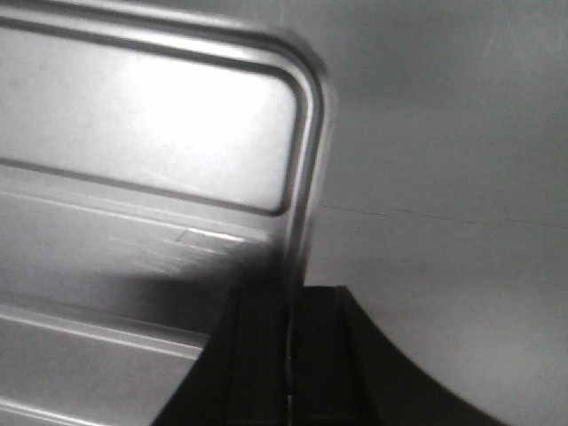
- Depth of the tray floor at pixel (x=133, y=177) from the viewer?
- 0.119 m from the camera.
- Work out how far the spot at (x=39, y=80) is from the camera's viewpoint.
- The spot at (x=39, y=80) sits about 0.114 m away.
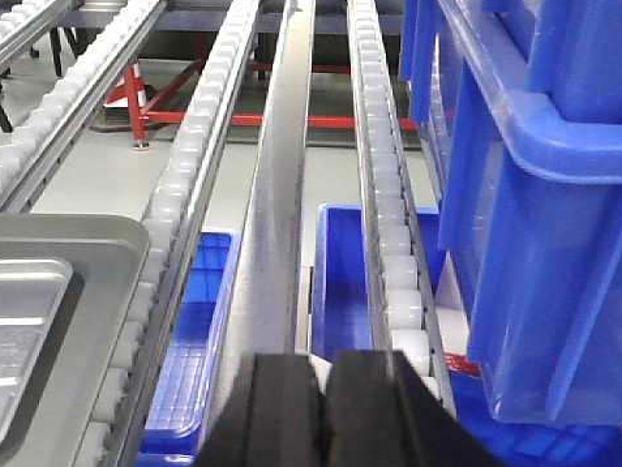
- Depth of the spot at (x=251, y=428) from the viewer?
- 0.091 m from the camera.
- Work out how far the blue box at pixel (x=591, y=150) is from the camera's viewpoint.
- The blue box at pixel (x=591, y=150) sits about 0.211 m away.
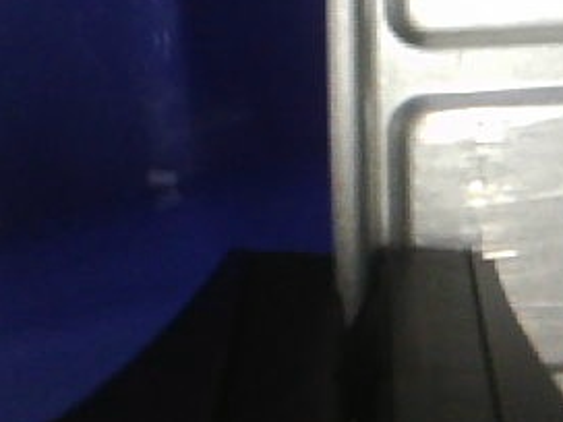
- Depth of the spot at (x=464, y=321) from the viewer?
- 0.097 m from the camera.
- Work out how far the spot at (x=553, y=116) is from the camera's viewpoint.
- The spot at (x=553, y=116) sits about 0.119 m away.
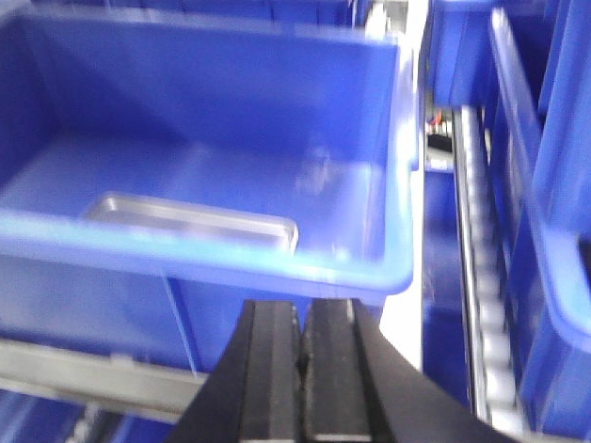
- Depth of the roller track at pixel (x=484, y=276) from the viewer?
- 0.472 m from the camera.
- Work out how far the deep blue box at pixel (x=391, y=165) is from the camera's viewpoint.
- The deep blue box at pixel (x=391, y=165) sits about 0.330 m away.
